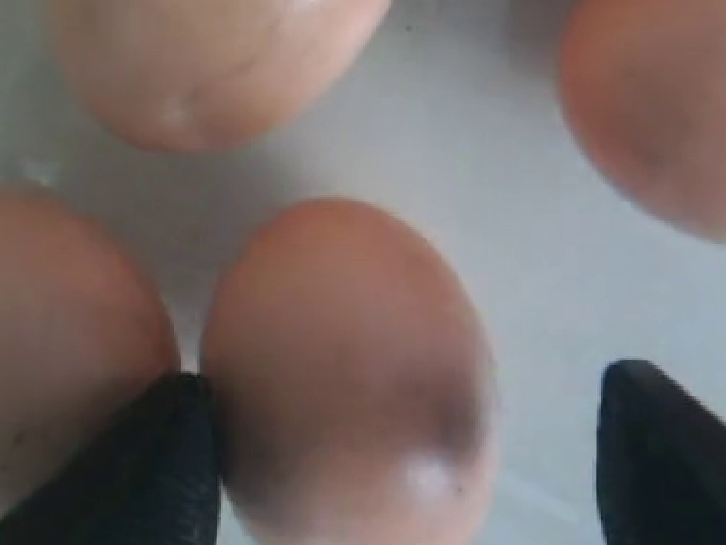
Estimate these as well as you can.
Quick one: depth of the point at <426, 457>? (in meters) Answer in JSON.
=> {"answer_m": 0.118}
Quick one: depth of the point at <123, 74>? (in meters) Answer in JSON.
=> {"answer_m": 0.109}
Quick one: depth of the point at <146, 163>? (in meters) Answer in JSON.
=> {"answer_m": 0.156}
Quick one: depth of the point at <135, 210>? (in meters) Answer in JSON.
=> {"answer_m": 0.160}
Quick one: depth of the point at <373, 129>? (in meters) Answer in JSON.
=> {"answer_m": 0.156}
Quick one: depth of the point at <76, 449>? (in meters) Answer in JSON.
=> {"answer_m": 0.122}
